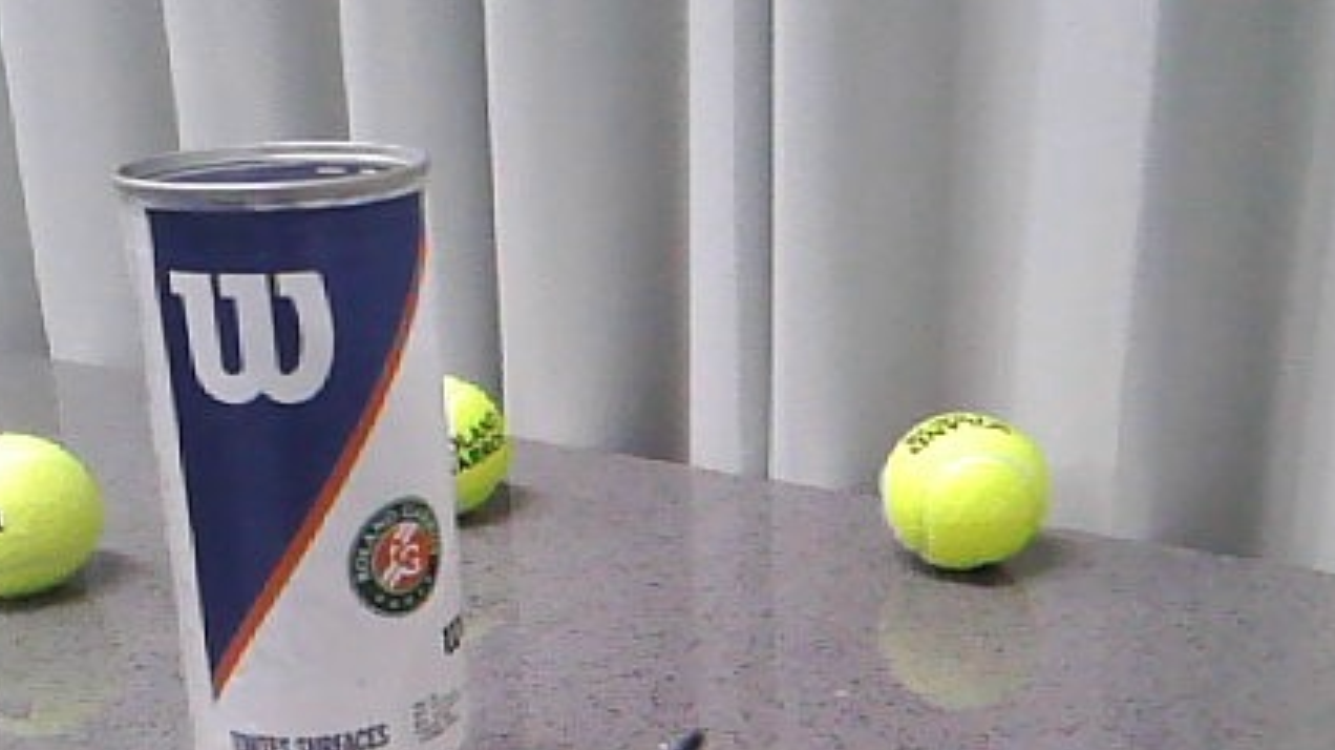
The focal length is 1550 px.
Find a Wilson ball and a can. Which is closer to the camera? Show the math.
Wilson ball: at (17, 508), depth: about 62.2 cm
Can: at (275, 256), depth: about 33.8 cm
Depths: 33.8 < 62.2
Closer: can
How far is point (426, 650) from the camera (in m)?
0.39
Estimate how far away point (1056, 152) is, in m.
0.67
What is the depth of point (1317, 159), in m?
0.64
